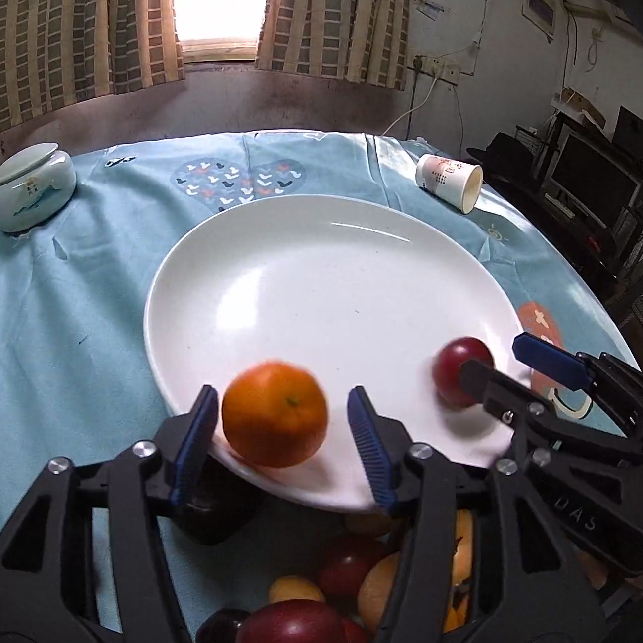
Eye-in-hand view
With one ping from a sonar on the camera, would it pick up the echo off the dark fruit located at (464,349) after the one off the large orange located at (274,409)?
Yes
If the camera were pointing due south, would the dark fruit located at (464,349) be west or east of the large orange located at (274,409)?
West
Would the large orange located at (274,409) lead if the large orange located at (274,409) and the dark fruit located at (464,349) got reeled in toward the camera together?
Yes
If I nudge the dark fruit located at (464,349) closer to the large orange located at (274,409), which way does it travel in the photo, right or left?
Left
